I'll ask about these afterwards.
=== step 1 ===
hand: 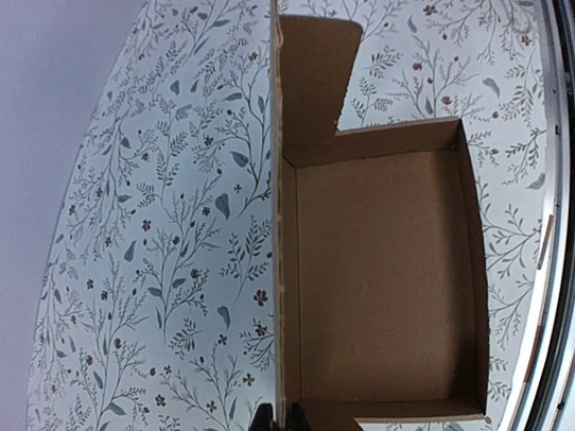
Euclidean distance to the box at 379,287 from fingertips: 26 cm
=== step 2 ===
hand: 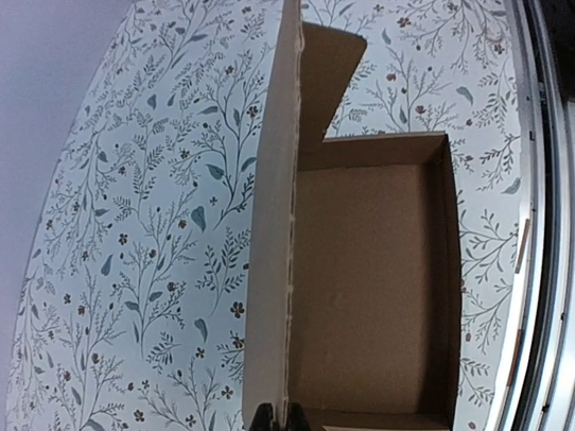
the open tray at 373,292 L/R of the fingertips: right
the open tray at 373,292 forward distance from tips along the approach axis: 22 cm
